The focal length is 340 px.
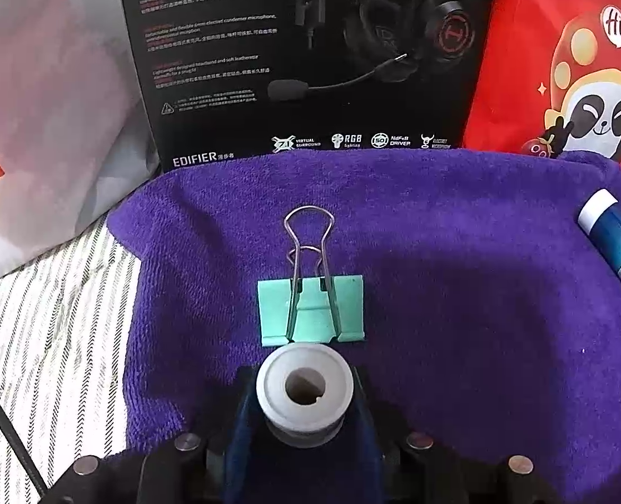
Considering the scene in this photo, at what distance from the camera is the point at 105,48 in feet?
0.446

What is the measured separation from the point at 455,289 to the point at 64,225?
22.1 centimetres

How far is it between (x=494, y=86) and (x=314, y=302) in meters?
0.181

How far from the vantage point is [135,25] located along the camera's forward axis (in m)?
0.132

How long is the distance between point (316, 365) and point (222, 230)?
0.281ft

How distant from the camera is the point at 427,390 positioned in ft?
0.392

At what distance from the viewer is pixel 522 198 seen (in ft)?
0.618

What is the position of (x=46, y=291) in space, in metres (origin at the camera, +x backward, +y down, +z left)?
(-0.156, 0.018, 0.155)

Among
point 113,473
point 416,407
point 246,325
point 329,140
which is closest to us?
point 113,473

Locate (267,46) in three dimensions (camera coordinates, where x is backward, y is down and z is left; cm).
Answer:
(-15.9, -11.1, 2.2)

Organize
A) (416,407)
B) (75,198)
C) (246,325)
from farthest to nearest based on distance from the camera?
1. (75,198)
2. (246,325)
3. (416,407)

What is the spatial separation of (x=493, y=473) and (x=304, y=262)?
0.393 feet

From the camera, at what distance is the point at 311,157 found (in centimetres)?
16.5

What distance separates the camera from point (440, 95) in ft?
0.631

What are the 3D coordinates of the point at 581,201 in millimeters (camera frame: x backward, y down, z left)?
(-191, -44, -199)

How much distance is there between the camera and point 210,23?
0.143 m

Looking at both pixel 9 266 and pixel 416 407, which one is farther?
pixel 9 266

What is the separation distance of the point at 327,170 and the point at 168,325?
10.4 cm

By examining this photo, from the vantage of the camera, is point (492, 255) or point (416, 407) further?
point (492, 255)

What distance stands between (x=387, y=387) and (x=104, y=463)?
101 mm

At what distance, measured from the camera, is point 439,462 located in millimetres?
63

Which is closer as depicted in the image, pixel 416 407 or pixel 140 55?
pixel 416 407

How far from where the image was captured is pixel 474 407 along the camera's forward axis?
0.114m
